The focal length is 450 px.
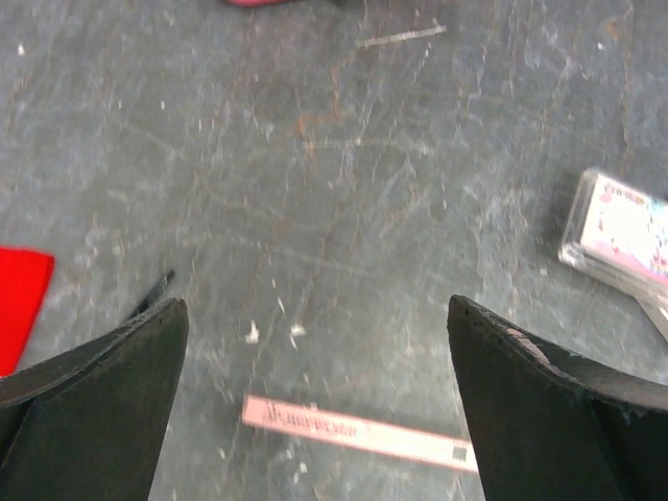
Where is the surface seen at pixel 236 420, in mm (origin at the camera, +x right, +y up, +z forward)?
(-52, -91, 239)

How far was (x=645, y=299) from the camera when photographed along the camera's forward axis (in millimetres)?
274

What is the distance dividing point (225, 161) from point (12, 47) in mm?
156

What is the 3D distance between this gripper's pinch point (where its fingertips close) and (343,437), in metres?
0.106

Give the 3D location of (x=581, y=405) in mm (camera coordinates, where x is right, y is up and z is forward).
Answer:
(40, -25, 73)

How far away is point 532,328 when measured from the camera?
0.276 meters

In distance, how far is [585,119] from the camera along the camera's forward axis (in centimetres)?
32.4

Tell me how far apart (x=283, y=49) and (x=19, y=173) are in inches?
7.18

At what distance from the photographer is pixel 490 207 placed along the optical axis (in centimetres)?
29.5

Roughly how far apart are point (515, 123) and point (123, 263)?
0.270 m

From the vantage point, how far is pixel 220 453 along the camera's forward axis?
0.767 feet

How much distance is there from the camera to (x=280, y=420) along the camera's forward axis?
222 mm

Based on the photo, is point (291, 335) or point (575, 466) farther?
point (291, 335)

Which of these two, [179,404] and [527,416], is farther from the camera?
[179,404]

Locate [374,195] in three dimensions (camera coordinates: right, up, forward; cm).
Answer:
(2.5, 3.5, 28.5)

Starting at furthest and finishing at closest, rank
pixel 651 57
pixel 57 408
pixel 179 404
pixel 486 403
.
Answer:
pixel 651 57
pixel 179 404
pixel 486 403
pixel 57 408

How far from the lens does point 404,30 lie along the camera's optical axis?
32.4 cm

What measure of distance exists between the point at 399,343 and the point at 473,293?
57mm

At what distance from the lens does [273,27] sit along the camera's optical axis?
12.19 inches

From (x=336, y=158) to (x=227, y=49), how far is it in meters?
0.106

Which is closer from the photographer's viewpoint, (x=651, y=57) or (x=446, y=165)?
(x=446, y=165)

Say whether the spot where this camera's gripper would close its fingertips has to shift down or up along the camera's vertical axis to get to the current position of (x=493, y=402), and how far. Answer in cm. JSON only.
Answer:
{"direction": "down", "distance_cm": 1.8}

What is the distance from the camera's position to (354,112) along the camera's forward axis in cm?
30.0

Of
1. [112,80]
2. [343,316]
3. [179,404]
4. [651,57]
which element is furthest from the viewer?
[651,57]

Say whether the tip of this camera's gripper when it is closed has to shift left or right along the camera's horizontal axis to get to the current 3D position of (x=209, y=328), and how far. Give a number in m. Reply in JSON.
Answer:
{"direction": "left", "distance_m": 0.064}

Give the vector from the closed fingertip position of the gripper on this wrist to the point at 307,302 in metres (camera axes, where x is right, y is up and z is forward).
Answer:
(-0.010, -0.011, 0.113)

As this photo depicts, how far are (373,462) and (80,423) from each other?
19.4cm
